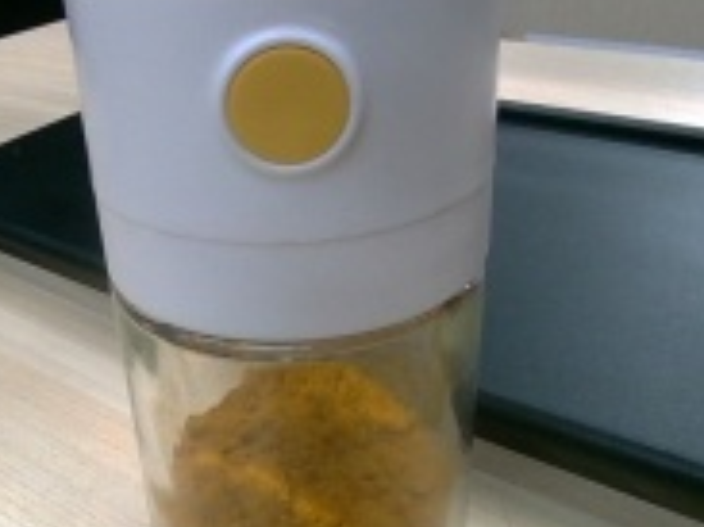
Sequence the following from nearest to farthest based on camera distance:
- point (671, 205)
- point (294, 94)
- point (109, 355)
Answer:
point (294, 94) < point (109, 355) < point (671, 205)

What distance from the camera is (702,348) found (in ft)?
0.854

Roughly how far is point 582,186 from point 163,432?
0.254 metres

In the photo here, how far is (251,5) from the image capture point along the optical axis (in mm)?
97

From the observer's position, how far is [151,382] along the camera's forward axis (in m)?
0.131

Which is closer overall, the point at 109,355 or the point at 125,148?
the point at 125,148

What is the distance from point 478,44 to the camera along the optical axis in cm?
11.4

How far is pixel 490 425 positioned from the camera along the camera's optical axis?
0.747 feet

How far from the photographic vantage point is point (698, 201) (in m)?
0.339

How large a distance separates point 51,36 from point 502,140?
1.260 ft

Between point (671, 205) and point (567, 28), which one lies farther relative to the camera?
point (567, 28)

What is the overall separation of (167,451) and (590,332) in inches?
6.38

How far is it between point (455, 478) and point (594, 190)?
21.9 cm

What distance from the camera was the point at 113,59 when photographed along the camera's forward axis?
104 millimetres

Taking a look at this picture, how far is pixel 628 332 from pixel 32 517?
0.585ft

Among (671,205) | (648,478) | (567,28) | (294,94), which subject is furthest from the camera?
(567,28)

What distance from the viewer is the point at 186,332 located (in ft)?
0.391

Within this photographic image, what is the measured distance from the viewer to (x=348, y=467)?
0.437ft

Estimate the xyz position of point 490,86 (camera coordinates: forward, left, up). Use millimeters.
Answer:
(121, -19, 25)

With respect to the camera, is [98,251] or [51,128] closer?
[98,251]

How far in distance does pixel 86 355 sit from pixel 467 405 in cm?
15.1

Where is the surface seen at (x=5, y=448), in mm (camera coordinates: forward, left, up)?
(221, 95, -51)

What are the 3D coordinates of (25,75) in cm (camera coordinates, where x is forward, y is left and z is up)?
(52.4, 21.6, 12.5)
